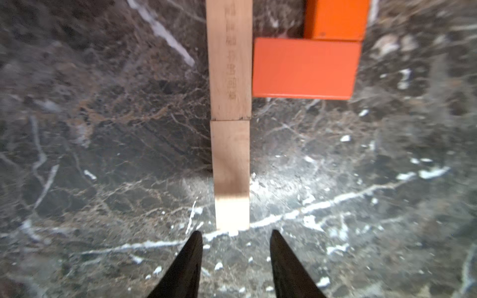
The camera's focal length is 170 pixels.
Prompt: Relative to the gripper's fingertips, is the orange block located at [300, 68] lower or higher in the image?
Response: Higher

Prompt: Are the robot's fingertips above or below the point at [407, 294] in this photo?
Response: Above

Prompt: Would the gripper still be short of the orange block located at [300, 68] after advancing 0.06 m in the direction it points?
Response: No

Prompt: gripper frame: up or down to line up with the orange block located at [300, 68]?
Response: Up

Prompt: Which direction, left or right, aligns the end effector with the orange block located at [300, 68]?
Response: right

